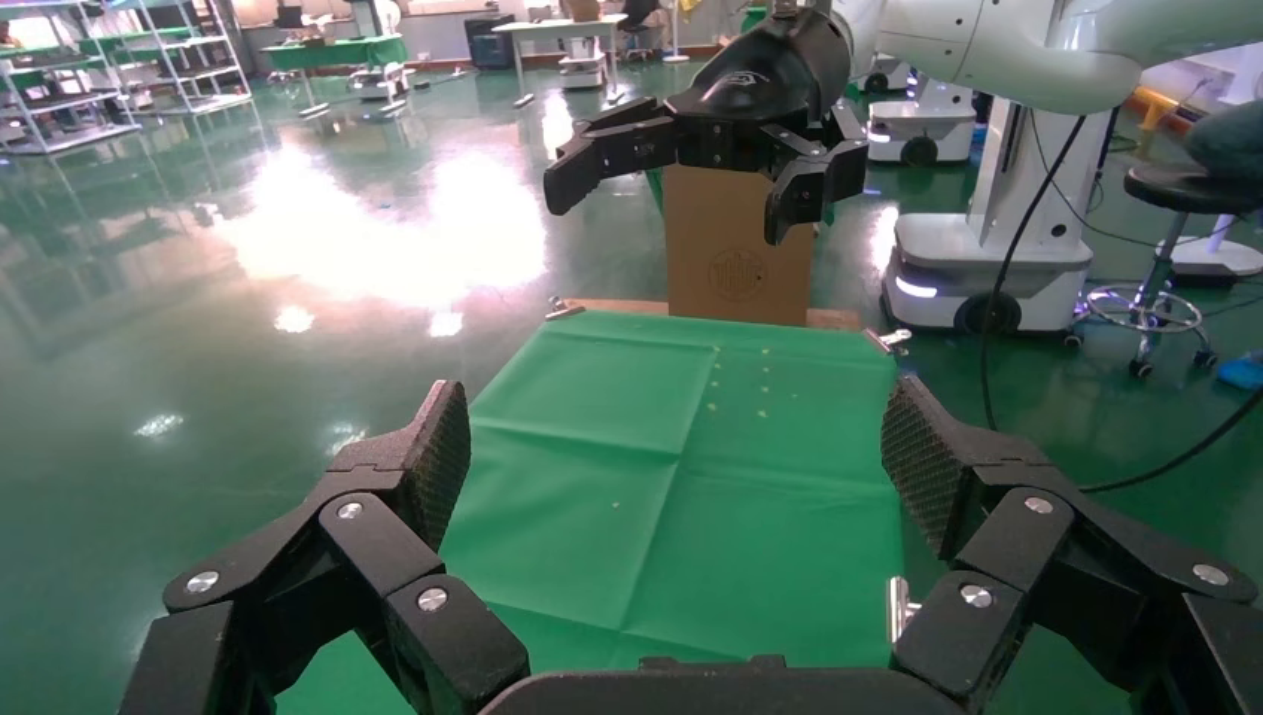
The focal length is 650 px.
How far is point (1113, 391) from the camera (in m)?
1.94
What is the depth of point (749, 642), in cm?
62.7
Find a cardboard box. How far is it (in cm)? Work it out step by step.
Location: (739, 279)
Edges: (666, 239), (812, 251)
Size in the image = √((812 − 666)² + (251 − 239)²) = 146 px
True size ≈ 38.9 cm
Depth = focal length × true size ÷ size in the image = 650 × 38.9 ÷ 146 = 173.2 cm
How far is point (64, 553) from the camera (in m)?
1.60
